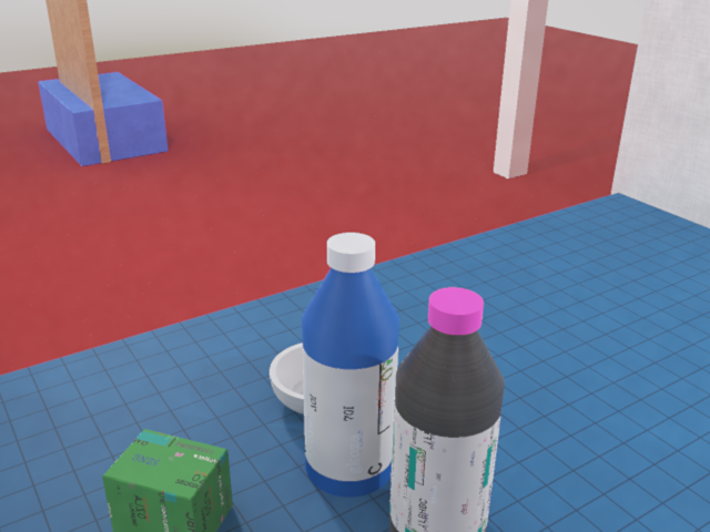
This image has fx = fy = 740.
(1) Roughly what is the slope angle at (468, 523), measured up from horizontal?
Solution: 90 deg
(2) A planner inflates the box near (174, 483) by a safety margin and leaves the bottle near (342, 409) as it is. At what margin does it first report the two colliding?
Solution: 58 mm
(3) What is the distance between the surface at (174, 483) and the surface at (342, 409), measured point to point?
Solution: 114 mm
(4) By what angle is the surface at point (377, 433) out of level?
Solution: 90 deg
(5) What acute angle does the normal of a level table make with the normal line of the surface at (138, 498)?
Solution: 90 deg
